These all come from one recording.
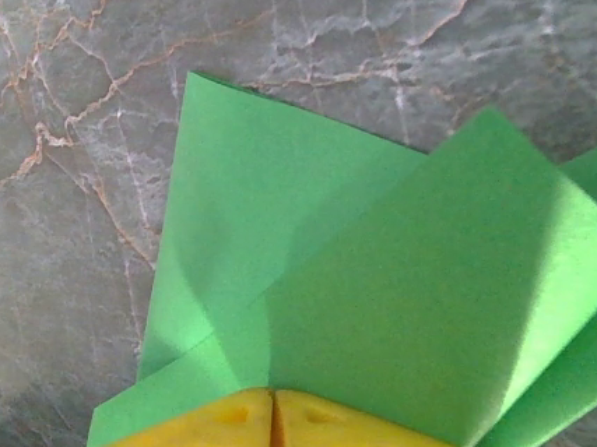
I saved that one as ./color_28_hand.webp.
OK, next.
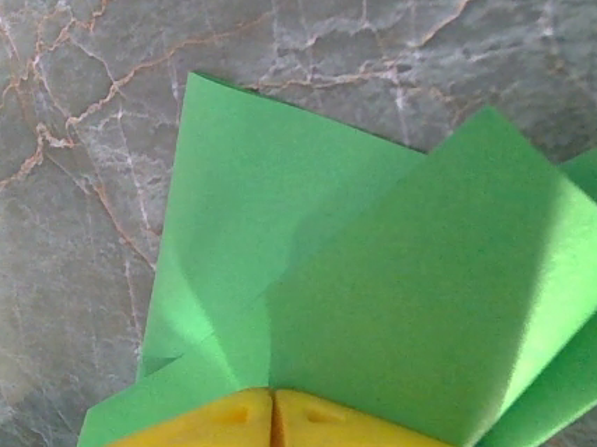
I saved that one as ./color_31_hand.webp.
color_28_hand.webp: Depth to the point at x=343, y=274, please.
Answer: I'd estimate 77 millimeters.
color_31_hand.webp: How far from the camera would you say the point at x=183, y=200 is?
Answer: Looks like 96 millimeters.
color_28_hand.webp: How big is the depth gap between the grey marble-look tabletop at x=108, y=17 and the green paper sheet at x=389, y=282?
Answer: It's 29 millimeters deeper.
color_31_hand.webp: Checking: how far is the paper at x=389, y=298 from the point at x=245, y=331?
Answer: Just about 28 millimeters.
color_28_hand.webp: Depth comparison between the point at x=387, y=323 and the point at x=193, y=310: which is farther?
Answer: The point at x=193, y=310 is further.
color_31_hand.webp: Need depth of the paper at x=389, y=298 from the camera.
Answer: About 74 millimeters from the camera.
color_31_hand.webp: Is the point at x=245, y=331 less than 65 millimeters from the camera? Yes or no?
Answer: No.
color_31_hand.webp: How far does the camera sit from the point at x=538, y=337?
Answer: Approximately 63 millimeters.
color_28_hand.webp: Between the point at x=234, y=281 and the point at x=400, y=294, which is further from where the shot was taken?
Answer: Looks like the point at x=234, y=281.
